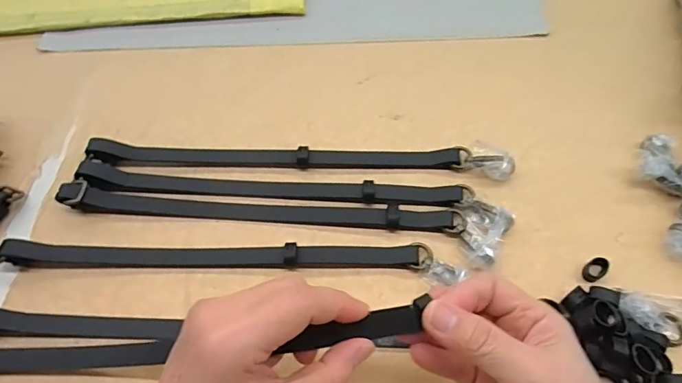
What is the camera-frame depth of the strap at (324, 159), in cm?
40.3
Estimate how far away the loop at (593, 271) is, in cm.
34.7
